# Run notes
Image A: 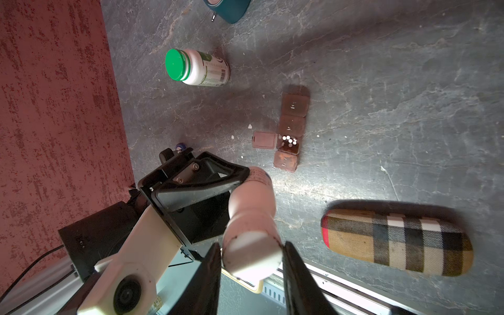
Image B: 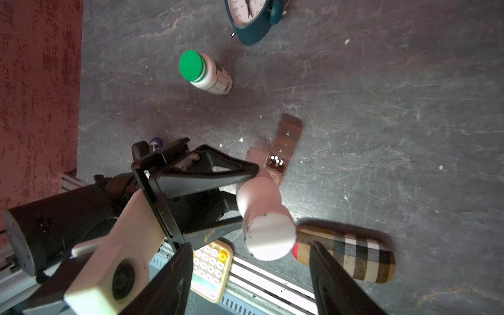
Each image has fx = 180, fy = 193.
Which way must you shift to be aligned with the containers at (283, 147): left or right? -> Right.
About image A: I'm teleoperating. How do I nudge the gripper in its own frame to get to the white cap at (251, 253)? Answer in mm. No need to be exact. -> Right by 2 mm, up by 5 mm, back by 3 mm.
